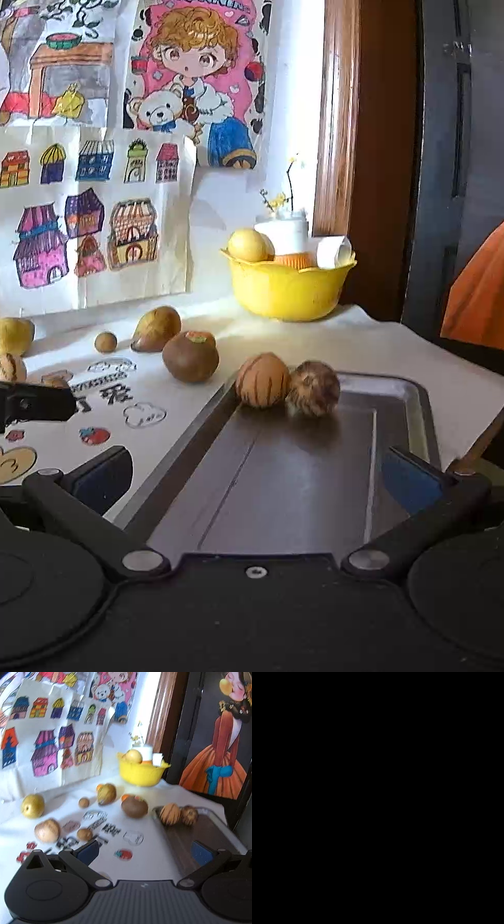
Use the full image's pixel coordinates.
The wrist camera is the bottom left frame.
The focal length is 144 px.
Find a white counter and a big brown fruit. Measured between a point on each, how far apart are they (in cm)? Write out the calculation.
White counter: at (155, 858), depth ≈ 24.8 cm
Big brown fruit: at (134, 806), depth ≈ 33.3 cm
Difference in the image plane ≈ 10.2 cm
Depth difference = 33.3 - 24.8 = 8.5 cm
Straight-line distance = √(difference in the image plane² + depth difference²) = √(10.2² + 8.5²) = 13.3 cm
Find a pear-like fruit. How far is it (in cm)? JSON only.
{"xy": [106, 794], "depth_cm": 35.8}
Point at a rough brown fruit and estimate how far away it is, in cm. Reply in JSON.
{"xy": [189, 815], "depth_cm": 34.5}
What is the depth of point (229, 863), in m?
0.08
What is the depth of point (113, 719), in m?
0.45
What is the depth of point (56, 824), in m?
0.21
